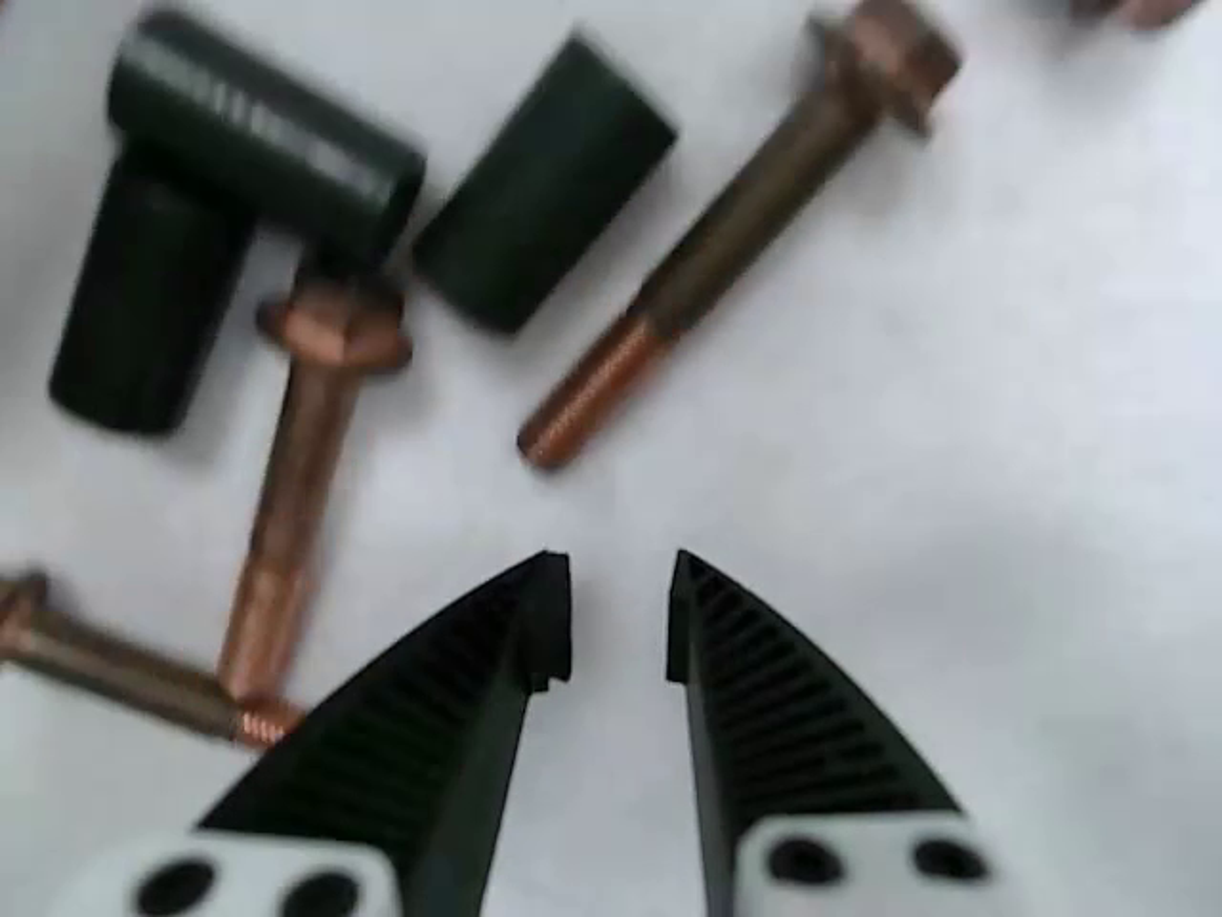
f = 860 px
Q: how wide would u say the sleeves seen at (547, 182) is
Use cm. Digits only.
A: 2
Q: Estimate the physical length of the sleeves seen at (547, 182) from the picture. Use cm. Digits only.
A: 4
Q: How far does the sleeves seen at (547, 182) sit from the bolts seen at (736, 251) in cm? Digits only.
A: 3
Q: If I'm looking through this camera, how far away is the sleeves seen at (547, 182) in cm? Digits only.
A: 11
